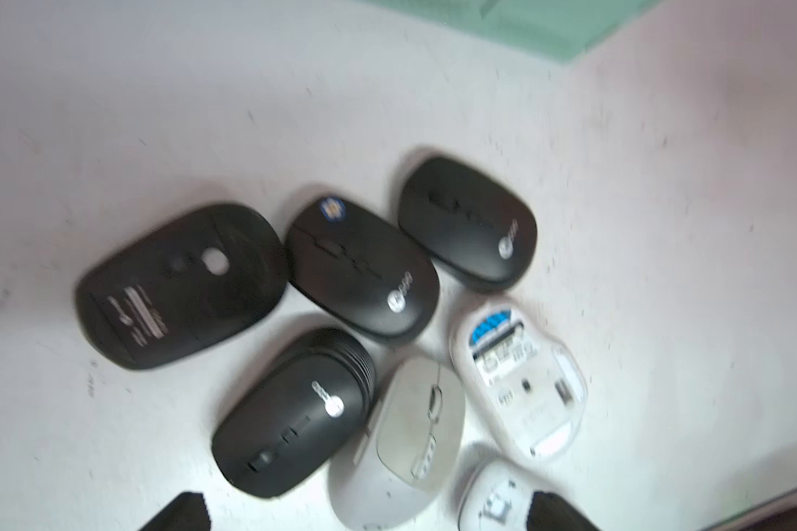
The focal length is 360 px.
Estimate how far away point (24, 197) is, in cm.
17.1
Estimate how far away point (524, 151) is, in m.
0.248
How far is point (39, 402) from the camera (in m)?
0.178
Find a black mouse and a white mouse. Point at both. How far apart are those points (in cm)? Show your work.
Black mouse: pixel (196, 281), depth ≈ 16.8 cm
White mouse: pixel (390, 470), depth ≈ 19.6 cm
Difference across the image ≈ 13.1 cm
Depth difference = 19.6 − 16.8 = 2.8 cm
Total distance = √(difference across the image² + depth difference²) = √(13.1² + 2.8²) = 13.4 cm
